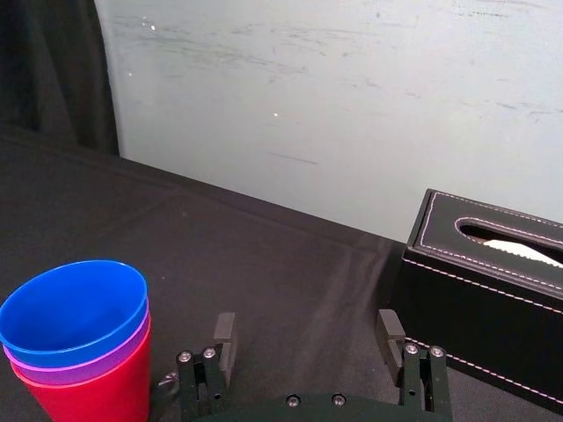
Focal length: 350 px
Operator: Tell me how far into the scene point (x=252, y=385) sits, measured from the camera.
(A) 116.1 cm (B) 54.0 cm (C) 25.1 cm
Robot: (C)
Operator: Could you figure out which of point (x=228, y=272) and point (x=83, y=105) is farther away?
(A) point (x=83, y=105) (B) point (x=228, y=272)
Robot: (A)
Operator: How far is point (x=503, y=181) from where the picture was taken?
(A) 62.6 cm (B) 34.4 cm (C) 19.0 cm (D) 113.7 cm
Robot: (A)
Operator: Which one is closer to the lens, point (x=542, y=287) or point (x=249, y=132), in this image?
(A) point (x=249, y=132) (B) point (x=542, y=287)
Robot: (B)
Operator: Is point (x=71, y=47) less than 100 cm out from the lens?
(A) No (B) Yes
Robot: (B)
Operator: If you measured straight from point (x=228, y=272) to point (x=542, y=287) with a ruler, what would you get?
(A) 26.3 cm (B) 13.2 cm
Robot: (A)
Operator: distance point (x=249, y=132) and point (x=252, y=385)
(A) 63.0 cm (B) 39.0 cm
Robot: (A)
